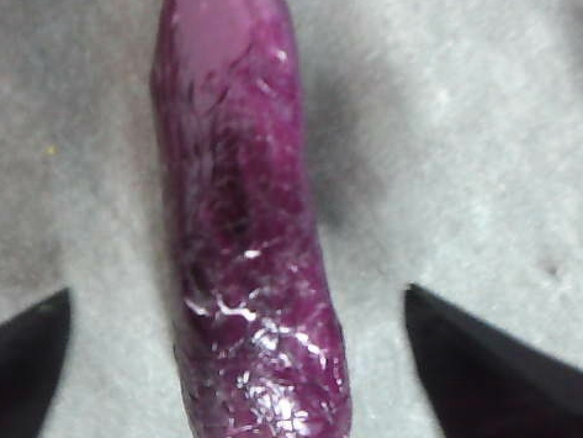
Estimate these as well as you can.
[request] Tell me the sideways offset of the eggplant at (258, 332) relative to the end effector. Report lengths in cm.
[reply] 0.4 cm right.
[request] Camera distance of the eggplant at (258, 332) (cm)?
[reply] About 11.9 cm.
